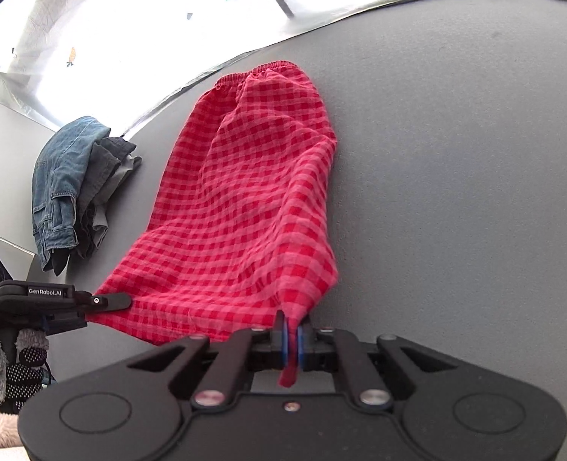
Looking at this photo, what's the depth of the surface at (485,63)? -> 213 mm
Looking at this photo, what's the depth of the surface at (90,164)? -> 488 mm
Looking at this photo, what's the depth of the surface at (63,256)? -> 493 mm
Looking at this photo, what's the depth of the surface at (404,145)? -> 229 mm
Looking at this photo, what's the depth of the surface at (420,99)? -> 240 mm
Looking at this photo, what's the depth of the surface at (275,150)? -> 244 mm
